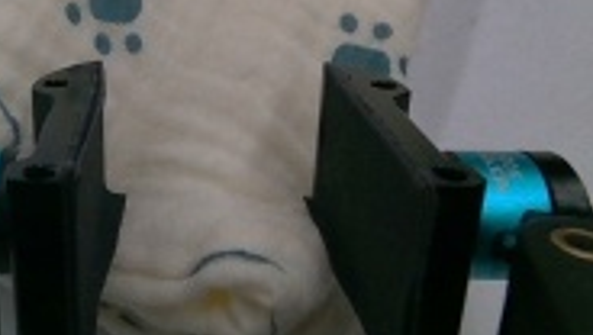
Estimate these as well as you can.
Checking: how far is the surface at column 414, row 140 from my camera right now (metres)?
~0.084 m
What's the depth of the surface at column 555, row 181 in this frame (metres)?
~0.087 m
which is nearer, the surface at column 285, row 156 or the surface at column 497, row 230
the surface at column 497, row 230
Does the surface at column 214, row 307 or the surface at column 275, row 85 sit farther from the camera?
the surface at column 275, row 85
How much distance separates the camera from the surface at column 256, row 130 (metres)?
~0.109 m
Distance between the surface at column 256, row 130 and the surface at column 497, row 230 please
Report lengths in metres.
~0.040 m
